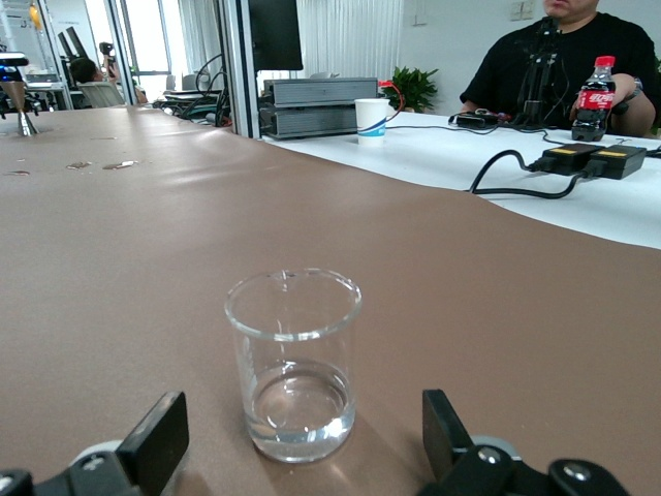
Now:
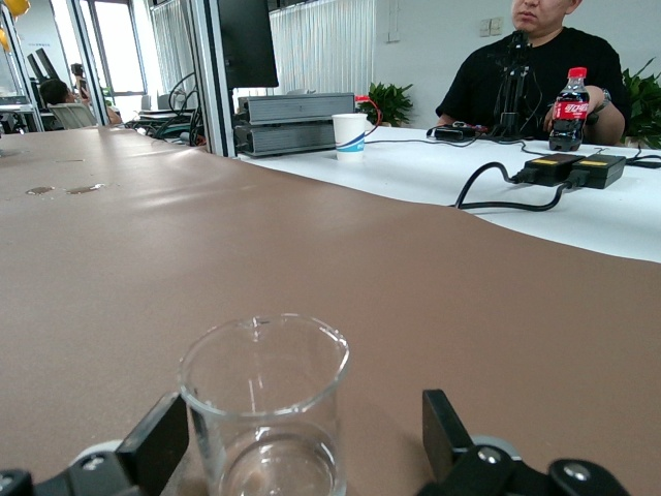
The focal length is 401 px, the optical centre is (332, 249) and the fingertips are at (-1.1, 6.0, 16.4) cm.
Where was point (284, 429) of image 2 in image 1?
[305, 365]
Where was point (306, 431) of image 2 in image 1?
[323, 369]
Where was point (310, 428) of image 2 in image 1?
[326, 367]
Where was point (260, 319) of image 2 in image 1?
[289, 273]
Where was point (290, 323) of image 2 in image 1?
[313, 277]
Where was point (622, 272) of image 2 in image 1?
[626, 258]
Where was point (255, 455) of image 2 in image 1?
[281, 385]
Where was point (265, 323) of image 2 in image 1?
[293, 276]
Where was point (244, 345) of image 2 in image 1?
[275, 293]
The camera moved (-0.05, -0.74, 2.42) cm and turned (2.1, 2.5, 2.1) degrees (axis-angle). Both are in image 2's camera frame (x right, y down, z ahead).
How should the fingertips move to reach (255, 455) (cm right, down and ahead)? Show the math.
Match in image 1: (281, 385)
Lens distortion: small
With the camera's turn undone = (281, 385) rotated by (-2.1, -2.5, -2.1) degrees = (268, 405)
Disparity in y = 405 - 455 = -50 px
Pixels from centre = 405 - 249 = 156 px
Depth = (focal length × move down - pixels from centre × move ahead) / disparity = (401 × (-0.74) - 156 × 2.42) / (-50) = (-296.74 - 377.52) / (-50) = -674.26 / (-50) = 13.5 cm
Right of the camera = (x - centre x) × depth / focal length = (255 - 332) × 13.5 / 401 = -2.6 cm
Down from the camera = (y - centre y) × depth / focal length = (455 - 249) × 13.5 / 401 = 6.9 cm
Offset = (right, down, depth) - fingertips = (-2.6, 6.9, 13.5) - (-1.1, 6.0, 16.4) = (-1.5, 0.9, -2.9) cm
Between the fingers? maybe
